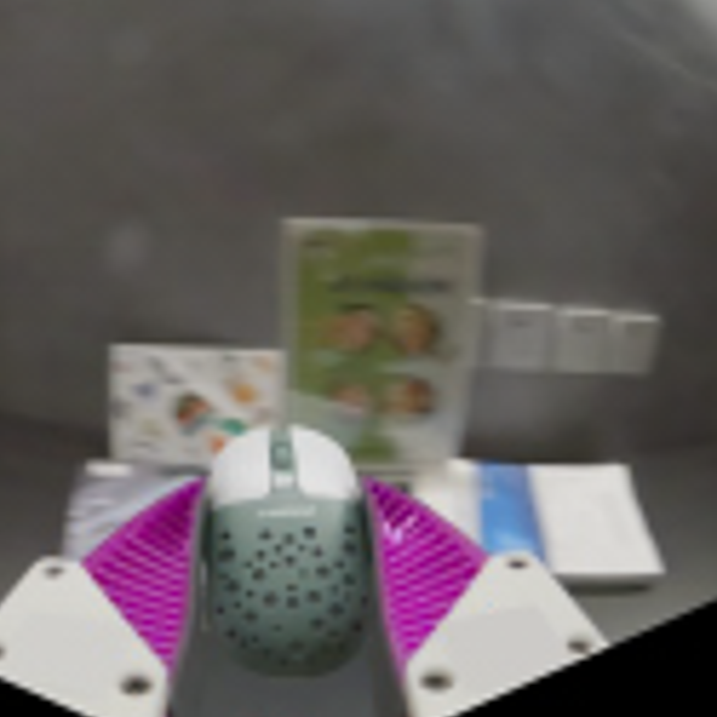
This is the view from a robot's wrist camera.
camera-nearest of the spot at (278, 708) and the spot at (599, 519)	The spot at (278, 708)
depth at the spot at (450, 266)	21.4 in
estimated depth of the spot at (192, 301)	24.0 in
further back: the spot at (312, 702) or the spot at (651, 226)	The spot at (651, 226)
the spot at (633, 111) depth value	23.1 in
